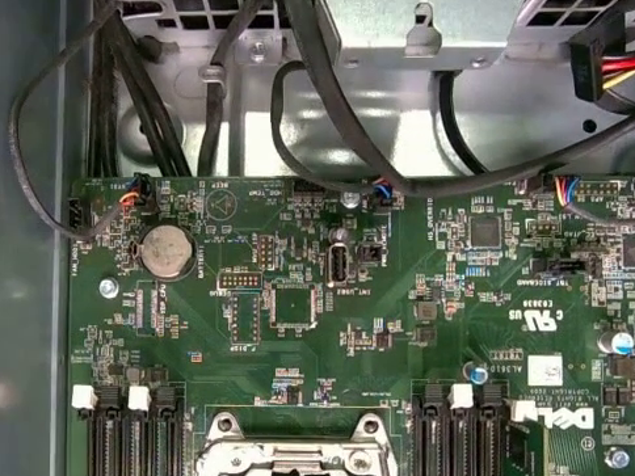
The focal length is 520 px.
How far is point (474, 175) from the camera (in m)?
0.21
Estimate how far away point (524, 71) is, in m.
0.22
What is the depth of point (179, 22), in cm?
20.6
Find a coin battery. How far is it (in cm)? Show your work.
Pixel: (165, 249)
Endpoints: (148, 232), (185, 269)
Apparent size = √((185 − 148)² + (269 − 232)²) = 52 px
Physical size ≈ 2.0 cm
Depth = focal length × physical size ÷ apparent size = 520 × 2.0 ÷ 52 = 20.0 cm
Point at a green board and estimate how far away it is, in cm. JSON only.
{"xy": [374, 312], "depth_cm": 20.0}
